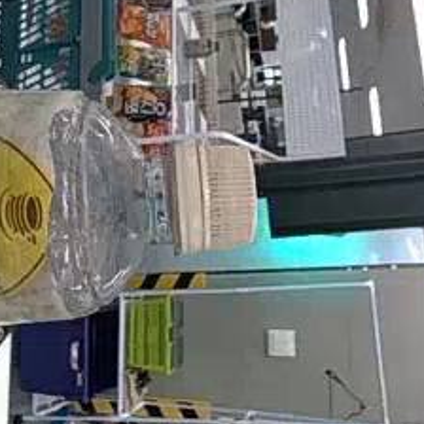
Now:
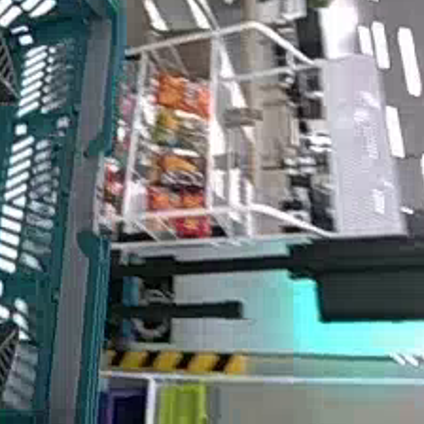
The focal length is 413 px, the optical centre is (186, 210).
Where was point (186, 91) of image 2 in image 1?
[146, 22]
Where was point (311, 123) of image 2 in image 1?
[263, 55]
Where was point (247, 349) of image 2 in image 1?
[207, 268]
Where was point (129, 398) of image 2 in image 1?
[101, 313]
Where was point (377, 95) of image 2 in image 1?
[328, 26]
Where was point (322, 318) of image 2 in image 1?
[273, 234]
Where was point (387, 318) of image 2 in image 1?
[327, 229]
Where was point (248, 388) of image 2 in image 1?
[208, 301]
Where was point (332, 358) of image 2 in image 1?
[281, 271]
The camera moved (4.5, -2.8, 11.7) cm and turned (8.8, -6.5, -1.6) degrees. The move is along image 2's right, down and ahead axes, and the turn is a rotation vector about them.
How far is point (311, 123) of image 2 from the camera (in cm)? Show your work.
In image 1: (263, 55)
Lens distortion: small
Corrected for the turn = (263, 55) rotated by (-8.8, 6.5, 1.6) degrees = (312, 124)
Shift in x = 312 − 311 = 1 px, too small to triangulate
Depth ≈ 931.1 cm
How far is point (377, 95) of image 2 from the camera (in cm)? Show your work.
In image 1: (328, 26)
Lens distortion: small
Corrected for the turn = (328, 26) rotated by (-8.8, 6.5, 1.6) degrees = (378, 96)
Shift in x = 378 − 377 = 1 px, too small to triangulate
Depth ≈ 139.1 cm
